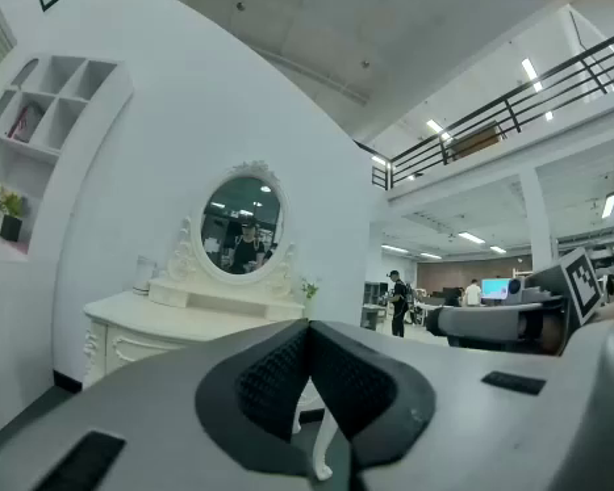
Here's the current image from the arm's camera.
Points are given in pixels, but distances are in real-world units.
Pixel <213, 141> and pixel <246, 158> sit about 24.0 cm from each other.
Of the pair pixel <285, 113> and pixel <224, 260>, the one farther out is pixel <285, 113>.
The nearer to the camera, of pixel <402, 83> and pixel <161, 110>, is pixel <161, 110>.
